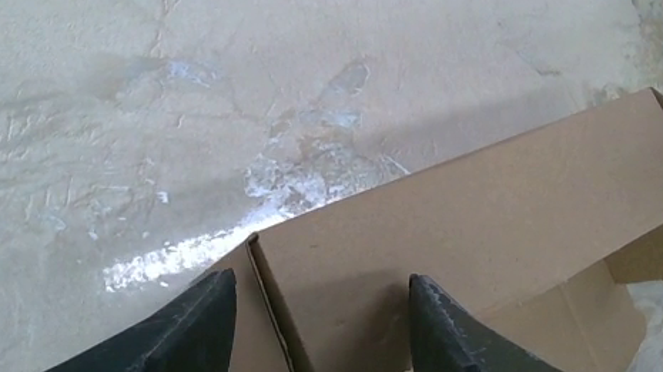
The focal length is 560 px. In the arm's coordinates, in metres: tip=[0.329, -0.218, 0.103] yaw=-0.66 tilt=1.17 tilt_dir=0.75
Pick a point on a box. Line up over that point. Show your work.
Box: at (536, 225)
Where the gripper would land: (319, 286)
Error right in the image: about 0.073 m
Error up in the image: about 0.023 m
Image right, in the arm's axes = (cos(yaw), sin(yaw)) = (cos(-0.66), sin(-0.66)) = (0.790, -0.613)
Image up, in the arm's axes = (-sin(yaw), cos(yaw)) = (0.613, 0.790)
Move = error right * image right + error up * image up = 0.073 * (0.790, -0.613) + 0.023 * (0.613, 0.790) = (0.072, -0.027) m
Goal = tip + move = (0.329, -0.218) + (0.072, -0.027) = (0.401, -0.245) m
Distance to move = sqrt(0.072^2 + (-0.027)^2) = 0.077 m
Lined up already (within 0.02 m)? 0.077 >= 0.02, so no
